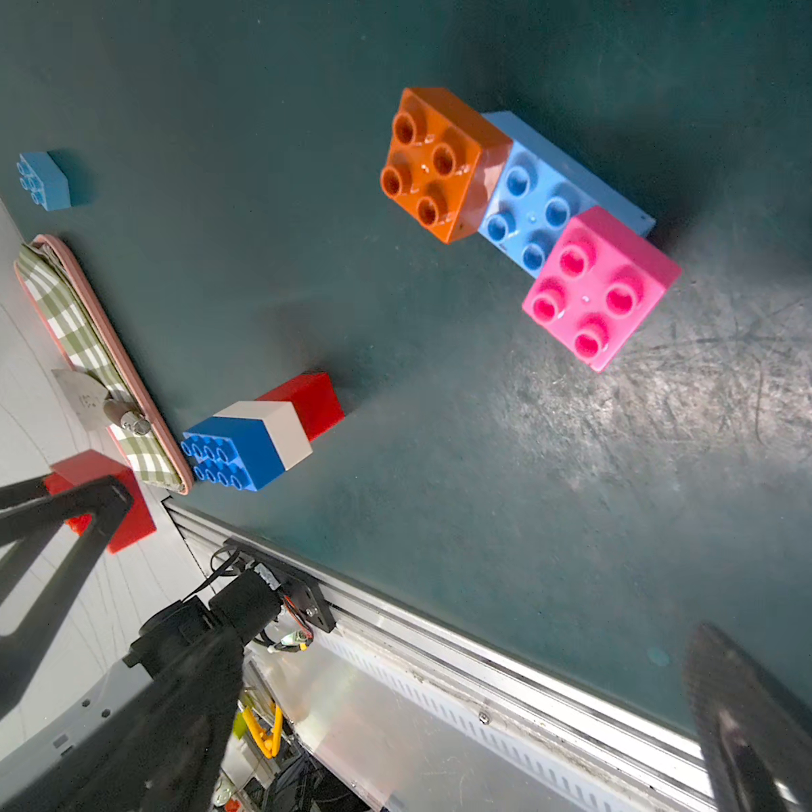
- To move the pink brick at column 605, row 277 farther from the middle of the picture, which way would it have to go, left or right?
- Right.
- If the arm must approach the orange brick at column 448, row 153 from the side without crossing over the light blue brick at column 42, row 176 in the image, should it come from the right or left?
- Right.
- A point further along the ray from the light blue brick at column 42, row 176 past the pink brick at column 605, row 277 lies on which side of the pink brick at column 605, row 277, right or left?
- Right.
